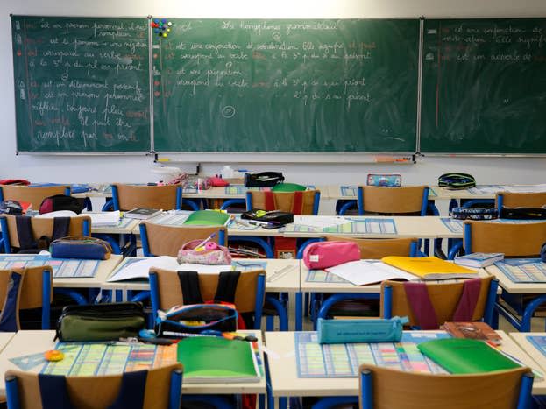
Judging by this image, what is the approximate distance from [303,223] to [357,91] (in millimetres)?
3116

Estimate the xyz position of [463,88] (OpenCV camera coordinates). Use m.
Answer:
(1.90, -1.16, 7.43)

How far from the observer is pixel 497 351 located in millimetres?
2483

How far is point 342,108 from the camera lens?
7503 mm

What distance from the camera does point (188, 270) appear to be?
3300 mm

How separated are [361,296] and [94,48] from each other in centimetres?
498

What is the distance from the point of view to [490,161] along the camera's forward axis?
7577 millimetres

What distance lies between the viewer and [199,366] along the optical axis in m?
2.34

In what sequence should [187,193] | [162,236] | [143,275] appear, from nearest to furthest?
[143,275] < [162,236] < [187,193]

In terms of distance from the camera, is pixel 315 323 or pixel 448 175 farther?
pixel 448 175

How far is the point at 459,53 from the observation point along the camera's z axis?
738 centimetres

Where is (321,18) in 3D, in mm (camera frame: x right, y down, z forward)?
(476, -1834, 7356)

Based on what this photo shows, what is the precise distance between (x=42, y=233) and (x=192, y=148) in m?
3.36

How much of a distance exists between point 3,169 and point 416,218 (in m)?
4.69

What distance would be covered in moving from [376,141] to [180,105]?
201 cm

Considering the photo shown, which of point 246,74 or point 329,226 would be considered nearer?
point 329,226

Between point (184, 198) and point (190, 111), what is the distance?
1.59 m

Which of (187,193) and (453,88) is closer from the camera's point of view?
(187,193)

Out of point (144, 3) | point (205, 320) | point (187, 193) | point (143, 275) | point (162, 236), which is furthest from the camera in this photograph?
point (144, 3)

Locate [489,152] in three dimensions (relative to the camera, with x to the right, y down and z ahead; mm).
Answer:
(2187, -522, 7519)

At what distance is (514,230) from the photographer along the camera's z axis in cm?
408

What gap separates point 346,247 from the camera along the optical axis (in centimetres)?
361

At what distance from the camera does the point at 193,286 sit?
9.93ft
